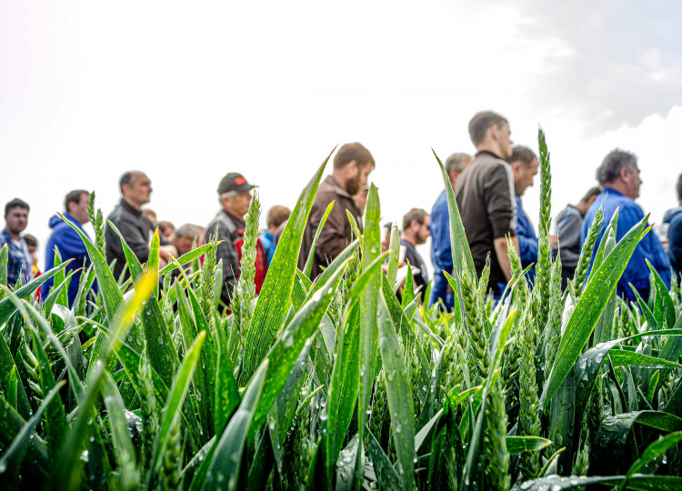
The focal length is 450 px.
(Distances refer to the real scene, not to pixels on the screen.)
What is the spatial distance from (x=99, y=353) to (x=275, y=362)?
366mm

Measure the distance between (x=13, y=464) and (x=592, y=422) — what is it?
0.63 meters

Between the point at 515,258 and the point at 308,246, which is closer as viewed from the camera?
the point at 515,258

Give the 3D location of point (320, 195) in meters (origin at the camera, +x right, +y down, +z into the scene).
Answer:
(-0.15, -0.37, 3.27)

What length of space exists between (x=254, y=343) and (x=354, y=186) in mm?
3005

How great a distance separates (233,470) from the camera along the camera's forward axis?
327 mm

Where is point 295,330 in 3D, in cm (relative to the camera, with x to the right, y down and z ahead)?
(-4, 7, 39)

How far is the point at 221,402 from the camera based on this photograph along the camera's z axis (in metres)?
0.40

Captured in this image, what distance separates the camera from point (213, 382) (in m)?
0.52

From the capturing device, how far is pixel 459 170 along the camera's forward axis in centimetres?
422

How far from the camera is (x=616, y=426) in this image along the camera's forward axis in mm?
542

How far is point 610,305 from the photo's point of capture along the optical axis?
0.66 metres

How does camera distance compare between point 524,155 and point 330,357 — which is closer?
point 330,357

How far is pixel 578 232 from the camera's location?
419 centimetres

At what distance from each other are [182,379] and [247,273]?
213 millimetres

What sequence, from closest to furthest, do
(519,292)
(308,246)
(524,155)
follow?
(519,292) < (308,246) < (524,155)

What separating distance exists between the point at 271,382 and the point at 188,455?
0.17 m

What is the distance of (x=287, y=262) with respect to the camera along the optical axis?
0.54 metres

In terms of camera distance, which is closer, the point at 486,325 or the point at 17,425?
the point at 17,425

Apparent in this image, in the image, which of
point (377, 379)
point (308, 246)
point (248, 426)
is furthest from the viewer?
point (308, 246)

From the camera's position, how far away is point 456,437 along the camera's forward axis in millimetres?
473

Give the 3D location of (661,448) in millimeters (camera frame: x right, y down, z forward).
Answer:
(293, 186, 407)

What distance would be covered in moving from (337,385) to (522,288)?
38 cm
